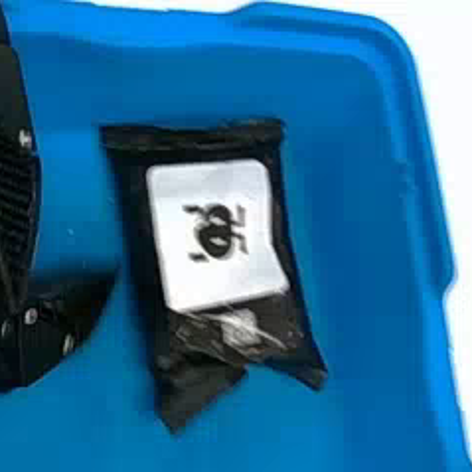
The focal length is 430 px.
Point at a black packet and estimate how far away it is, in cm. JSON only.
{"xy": [200, 176], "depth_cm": 20.5}
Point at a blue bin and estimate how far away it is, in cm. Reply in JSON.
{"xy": [307, 66], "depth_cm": 19.0}
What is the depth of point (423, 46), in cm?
29.6
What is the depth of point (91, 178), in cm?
20.4
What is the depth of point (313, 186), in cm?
24.2
